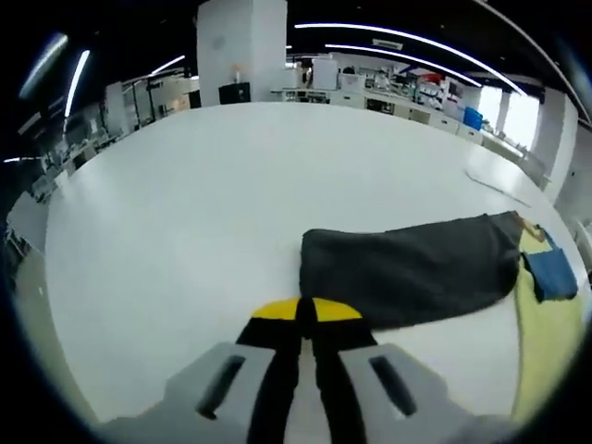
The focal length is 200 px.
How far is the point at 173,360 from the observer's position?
8.7 centimetres

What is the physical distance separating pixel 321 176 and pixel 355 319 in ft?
0.779

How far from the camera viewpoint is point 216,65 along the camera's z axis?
194.8cm

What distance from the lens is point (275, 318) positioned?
8.8 centimetres

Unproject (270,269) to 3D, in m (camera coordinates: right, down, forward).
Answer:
(-0.028, 0.043, 0.160)

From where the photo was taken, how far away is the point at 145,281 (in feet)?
0.436

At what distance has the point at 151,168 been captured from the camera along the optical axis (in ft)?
1.091

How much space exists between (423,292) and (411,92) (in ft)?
20.098

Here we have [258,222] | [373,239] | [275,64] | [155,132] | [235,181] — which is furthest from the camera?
[275,64]

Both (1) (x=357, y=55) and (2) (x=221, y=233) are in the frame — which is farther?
(1) (x=357, y=55)

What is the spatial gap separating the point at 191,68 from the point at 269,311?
11.564 ft

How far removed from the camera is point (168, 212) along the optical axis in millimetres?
215

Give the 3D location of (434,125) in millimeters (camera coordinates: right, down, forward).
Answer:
(1527, -1091, 1719)

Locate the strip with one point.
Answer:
(499, 189)

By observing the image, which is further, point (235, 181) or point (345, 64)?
point (345, 64)

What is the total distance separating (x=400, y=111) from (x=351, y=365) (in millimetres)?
4912

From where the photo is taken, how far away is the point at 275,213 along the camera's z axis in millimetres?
220

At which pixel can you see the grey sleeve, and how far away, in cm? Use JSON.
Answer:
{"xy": [407, 273], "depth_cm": 15.0}

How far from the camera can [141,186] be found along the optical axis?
0.272m
